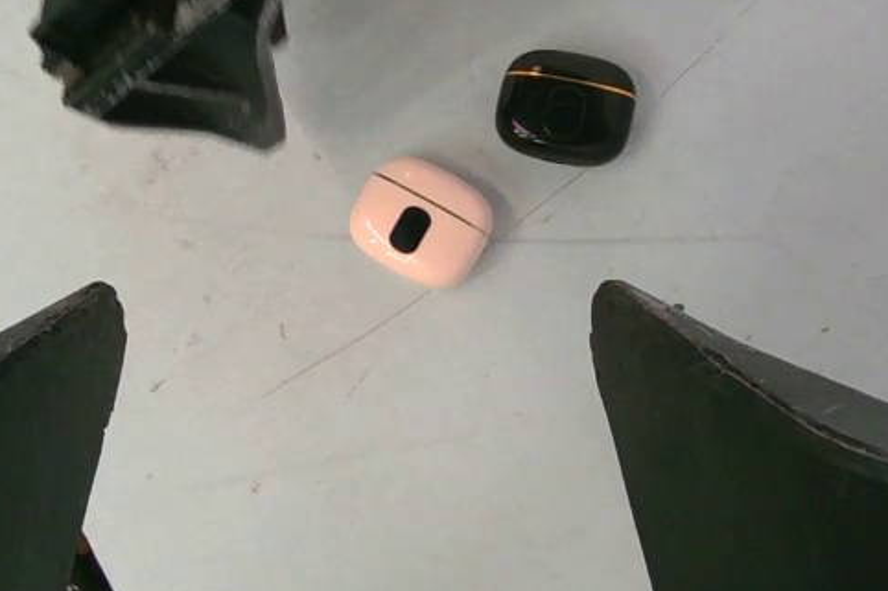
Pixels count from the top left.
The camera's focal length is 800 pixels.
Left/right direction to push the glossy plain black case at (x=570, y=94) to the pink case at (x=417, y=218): left.
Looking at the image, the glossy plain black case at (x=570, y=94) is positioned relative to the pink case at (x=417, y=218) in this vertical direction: up.
